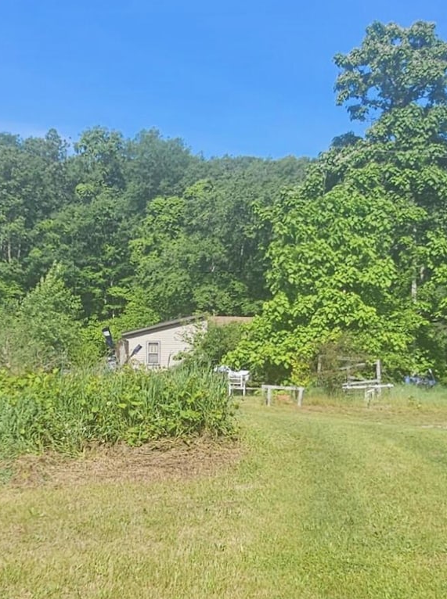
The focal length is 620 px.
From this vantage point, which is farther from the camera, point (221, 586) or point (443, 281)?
point (443, 281)

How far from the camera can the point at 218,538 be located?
4313mm

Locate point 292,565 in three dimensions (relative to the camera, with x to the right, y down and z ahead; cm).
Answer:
(43, 165, 377)

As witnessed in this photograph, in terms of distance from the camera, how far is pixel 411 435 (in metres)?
9.35

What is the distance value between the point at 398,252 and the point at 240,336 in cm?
724

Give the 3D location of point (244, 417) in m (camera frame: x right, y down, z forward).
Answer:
(0.35, 1.95, 10.15)

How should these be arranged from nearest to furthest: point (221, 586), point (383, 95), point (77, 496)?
point (221, 586) → point (77, 496) → point (383, 95)

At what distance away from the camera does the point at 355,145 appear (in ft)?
101

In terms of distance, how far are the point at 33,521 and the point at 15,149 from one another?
46971 millimetres

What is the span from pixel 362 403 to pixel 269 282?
6661mm

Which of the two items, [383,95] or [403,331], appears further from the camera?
[383,95]

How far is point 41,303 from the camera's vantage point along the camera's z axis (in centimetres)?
2866

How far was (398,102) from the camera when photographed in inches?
1238

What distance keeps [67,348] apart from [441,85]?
21.6 metres

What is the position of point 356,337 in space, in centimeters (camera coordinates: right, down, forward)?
(385, 110, 1781)

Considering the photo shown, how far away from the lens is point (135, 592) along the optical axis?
3416 millimetres

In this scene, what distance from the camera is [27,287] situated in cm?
4014

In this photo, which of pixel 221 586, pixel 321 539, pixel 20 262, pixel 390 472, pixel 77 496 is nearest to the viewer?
pixel 221 586

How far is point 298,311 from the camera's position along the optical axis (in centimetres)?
1850

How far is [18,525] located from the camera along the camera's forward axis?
4551 millimetres

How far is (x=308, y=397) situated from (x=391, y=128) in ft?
59.6

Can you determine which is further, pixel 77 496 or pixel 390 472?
pixel 390 472

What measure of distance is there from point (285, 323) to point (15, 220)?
28599mm
